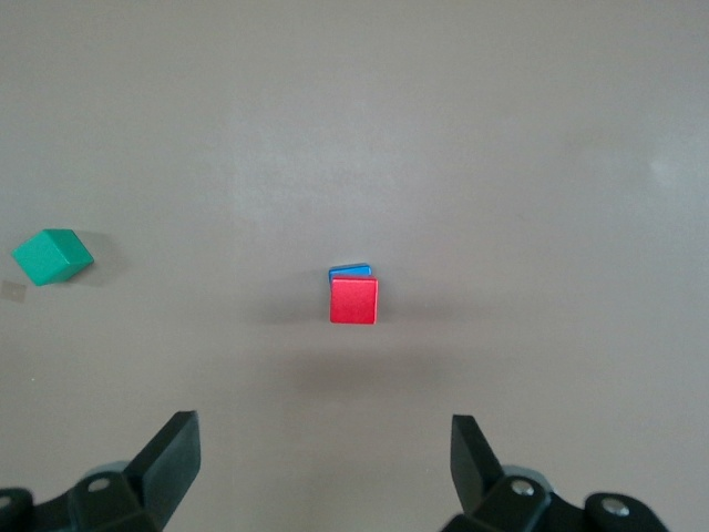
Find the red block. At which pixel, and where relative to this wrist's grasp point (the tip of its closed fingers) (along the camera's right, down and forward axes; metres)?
(355,299), offset (0.008, -0.026, 0.293)

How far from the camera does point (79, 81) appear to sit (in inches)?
20.40

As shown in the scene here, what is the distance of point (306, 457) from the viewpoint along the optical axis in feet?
1.886

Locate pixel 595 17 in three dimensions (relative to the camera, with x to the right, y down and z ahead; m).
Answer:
(0.301, -0.316, 0.536)

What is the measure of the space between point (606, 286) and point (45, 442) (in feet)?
2.529

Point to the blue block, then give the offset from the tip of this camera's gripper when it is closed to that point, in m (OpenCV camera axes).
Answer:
(349, 272), offset (0.002, -0.055, 0.334)

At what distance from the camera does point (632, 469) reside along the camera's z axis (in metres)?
0.595

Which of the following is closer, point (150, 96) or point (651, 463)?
point (150, 96)

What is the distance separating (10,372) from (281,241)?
1.283 feet

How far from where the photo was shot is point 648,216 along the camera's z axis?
0.562 meters

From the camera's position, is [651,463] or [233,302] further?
[651,463]

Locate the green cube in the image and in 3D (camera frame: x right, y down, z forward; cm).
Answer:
(51,255), at (-35.1, -1.4, 48.7)

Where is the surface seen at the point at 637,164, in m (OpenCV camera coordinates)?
(0.366, -0.135, 0.555)

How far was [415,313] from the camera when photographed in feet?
1.843

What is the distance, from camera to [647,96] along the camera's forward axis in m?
0.547

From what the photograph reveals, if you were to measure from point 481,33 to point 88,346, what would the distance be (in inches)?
25.17

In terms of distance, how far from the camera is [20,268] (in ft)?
1.760

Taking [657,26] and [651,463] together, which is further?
[651,463]

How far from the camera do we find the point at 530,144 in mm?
547

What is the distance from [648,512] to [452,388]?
49.4cm
